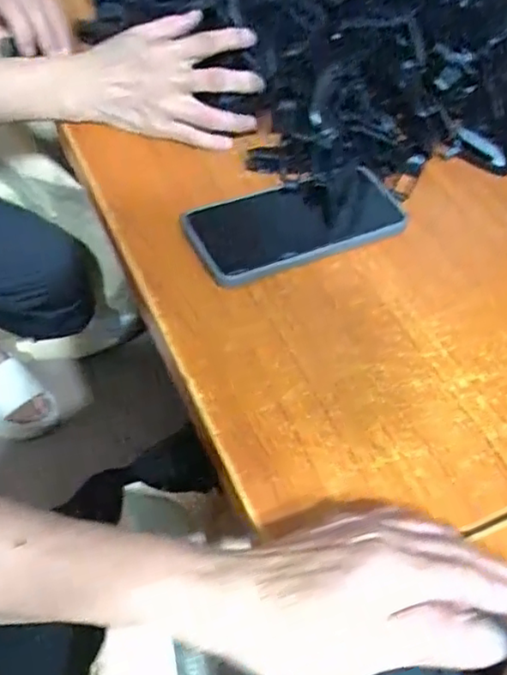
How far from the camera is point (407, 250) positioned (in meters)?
0.492

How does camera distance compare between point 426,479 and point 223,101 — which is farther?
point 223,101

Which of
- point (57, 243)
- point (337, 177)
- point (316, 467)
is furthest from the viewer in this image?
point (57, 243)

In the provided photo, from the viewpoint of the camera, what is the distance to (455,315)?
0.458 m

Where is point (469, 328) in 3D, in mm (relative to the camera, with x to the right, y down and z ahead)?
(154, -6, 450)

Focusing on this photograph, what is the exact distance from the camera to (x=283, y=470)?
0.362 meters

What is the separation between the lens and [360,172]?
52.6 cm

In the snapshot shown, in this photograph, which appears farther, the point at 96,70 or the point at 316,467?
the point at 96,70

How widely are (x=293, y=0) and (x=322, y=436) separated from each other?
395mm

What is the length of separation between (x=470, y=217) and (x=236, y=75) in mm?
223

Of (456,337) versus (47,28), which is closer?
(456,337)

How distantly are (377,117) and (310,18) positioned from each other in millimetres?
109

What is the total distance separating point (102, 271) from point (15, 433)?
0.324 meters

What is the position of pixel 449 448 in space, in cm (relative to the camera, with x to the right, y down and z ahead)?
(12.0, 6.9, 38.3)

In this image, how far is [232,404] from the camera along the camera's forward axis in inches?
15.47

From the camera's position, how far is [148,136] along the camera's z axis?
1.781 ft

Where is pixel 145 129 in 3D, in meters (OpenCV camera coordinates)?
(-0.092, -0.175, 0.542)

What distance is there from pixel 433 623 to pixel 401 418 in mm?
156

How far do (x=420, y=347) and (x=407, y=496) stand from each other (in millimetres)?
113

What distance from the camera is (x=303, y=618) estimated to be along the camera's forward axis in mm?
263

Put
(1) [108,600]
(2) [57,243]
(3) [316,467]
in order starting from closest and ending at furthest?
(1) [108,600] < (3) [316,467] < (2) [57,243]

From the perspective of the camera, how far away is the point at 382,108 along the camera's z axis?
0.552 metres

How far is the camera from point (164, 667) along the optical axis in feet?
1.056
